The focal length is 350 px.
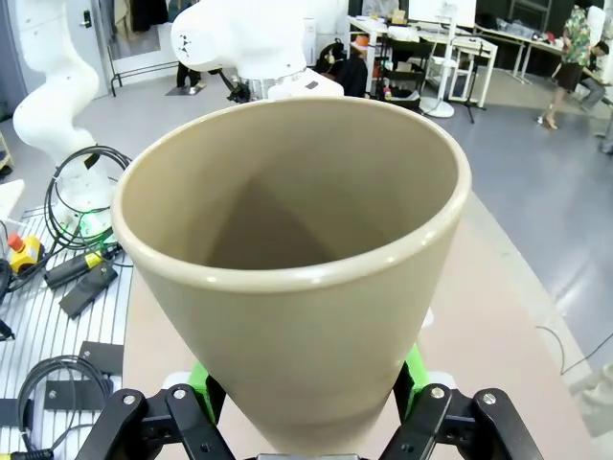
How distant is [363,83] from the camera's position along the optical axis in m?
2.824

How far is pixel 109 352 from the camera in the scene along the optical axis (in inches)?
21.29

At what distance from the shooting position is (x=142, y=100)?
10.207 ft

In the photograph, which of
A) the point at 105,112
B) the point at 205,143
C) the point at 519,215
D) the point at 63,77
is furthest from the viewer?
the point at 105,112

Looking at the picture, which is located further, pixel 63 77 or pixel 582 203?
pixel 582 203

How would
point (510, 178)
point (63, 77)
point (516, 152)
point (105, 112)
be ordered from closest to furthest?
1. point (63, 77)
2. point (510, 178)
3. point (516, 152)
4. point (105, 112)

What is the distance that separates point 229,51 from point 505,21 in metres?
4.981

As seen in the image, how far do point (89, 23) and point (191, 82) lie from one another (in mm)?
1412

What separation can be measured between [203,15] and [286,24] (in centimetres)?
9.7

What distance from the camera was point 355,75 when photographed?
2.803 metres

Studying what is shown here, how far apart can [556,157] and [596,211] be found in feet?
2.405

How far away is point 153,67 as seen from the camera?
3.419 metres

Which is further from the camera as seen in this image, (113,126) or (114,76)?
(114,76)

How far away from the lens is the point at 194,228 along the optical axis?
0.113 meters

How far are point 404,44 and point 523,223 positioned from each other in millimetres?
1665

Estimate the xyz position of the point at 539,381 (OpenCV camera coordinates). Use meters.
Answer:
(0.324, 0.197, 0.381)

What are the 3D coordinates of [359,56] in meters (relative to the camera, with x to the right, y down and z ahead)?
(0.478, -1.720, 2.884)

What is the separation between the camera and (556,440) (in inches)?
12.51

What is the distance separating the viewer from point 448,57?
99.82 inches

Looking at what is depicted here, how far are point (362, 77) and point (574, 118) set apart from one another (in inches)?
121.44

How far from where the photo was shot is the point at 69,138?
1.940 ft

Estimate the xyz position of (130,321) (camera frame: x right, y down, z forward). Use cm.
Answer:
(-25.8, 11.6, 45.0)

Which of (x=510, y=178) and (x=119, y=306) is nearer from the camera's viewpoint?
(x=119, y=306)
